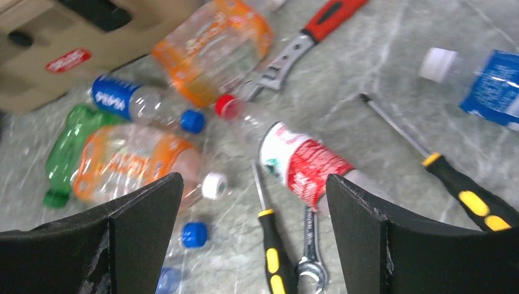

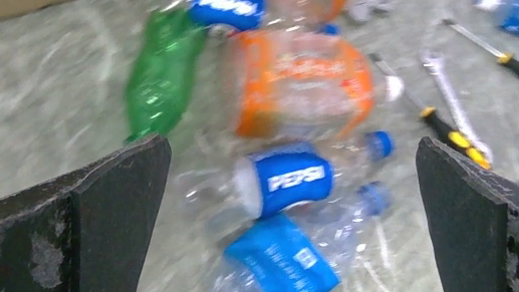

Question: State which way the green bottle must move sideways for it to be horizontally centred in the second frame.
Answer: right

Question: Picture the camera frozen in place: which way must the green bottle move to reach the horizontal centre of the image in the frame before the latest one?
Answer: right

